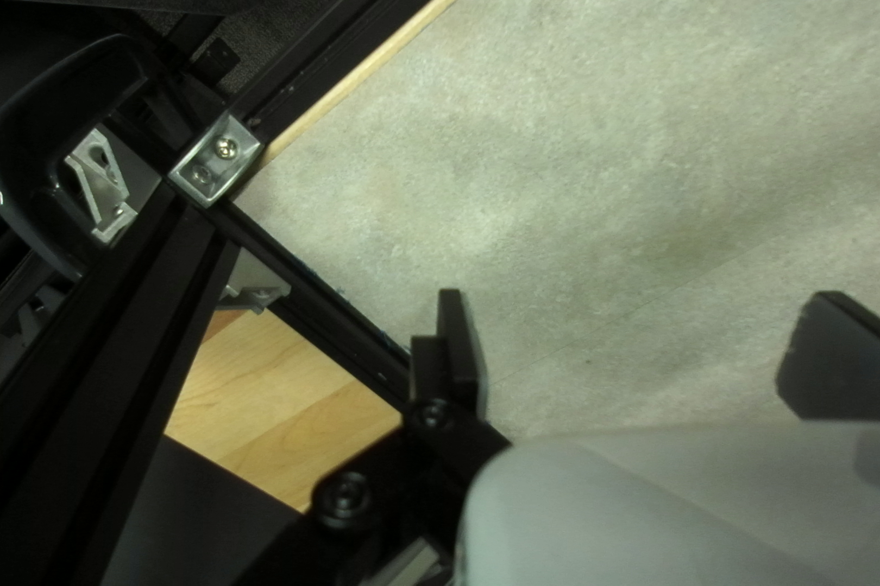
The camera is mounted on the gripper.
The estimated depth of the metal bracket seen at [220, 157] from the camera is 23.1 cm.
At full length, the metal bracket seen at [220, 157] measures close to 3.4 cm.
